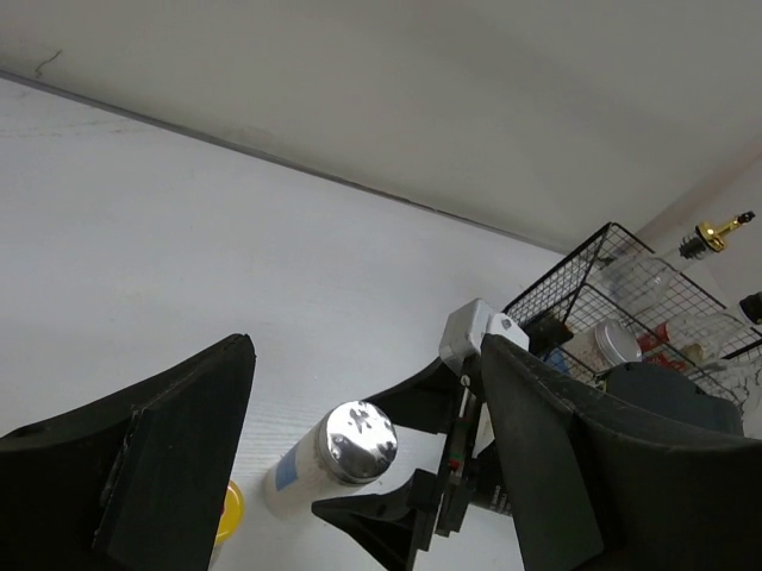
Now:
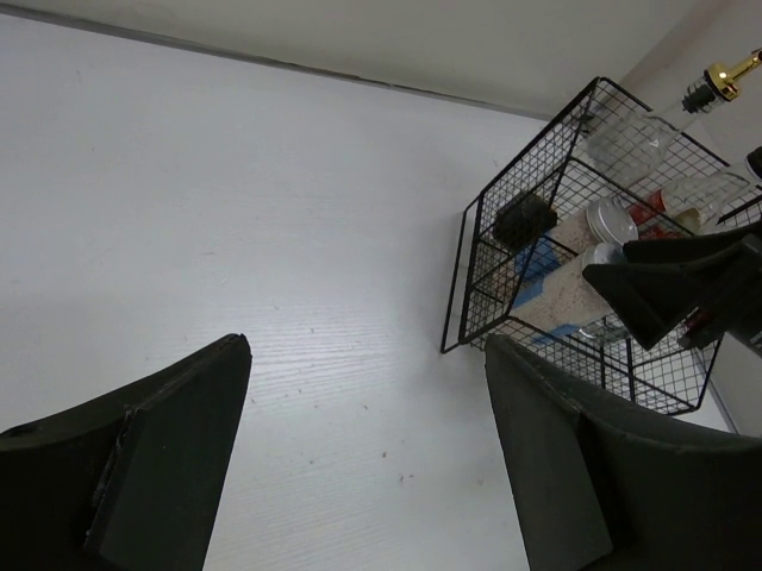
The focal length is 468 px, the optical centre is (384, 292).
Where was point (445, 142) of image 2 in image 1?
[478, 262]
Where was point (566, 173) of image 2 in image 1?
[579, 295]
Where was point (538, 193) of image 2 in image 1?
[555, 311]
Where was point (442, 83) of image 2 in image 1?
[479, 214]
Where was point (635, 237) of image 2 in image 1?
[640, 359]
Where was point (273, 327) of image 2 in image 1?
[309, 395]
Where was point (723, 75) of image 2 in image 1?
[710, 231]
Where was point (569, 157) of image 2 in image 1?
[583, 283]
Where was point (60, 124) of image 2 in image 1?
[171, 205]
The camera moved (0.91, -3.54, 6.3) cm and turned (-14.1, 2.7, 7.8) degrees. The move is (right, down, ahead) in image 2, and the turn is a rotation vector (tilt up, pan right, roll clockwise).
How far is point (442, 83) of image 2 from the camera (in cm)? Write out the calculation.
Match in image 1: (479, 214)
Lens distortion: small
Corrected for the turn = (479, 214) rotated by (14.1, -2.7, -7.8) degrees = (442, 77)
Shift in y = 77 - 83 = -6 px, too small to triangulate
Estimated depth ≈ 74.2 cm
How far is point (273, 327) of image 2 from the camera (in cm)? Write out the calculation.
Match in image 1: (309, 395)
Lens distortion: small
Corrected for the turn = (309, 395) rotated by (14.1, -2.7, -7.8) degrees = (295, 289)
Shift in y = 289 - 327 = -38 px
Pixels from centre = 289 - 292 = -3 px
Depth = (focal length × move down - pixels from centre × move ahead) / shift = (468 × (-3.54) - (-3) × 6.3) / (-38) = (-1656.72 - (-18.9)) / (-38) = -1637.82 / (-38) = 43.1 cm
